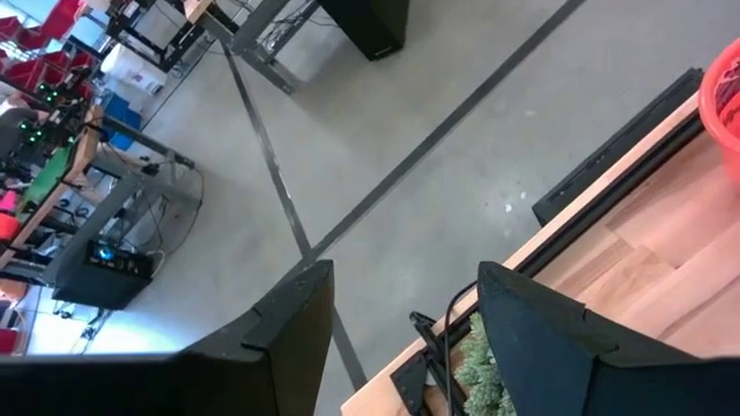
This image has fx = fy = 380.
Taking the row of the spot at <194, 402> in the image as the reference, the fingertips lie above it.
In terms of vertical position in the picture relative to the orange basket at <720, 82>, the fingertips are further down.
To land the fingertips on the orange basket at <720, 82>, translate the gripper 32 cm right, 5 cm up and 28 cm forward.
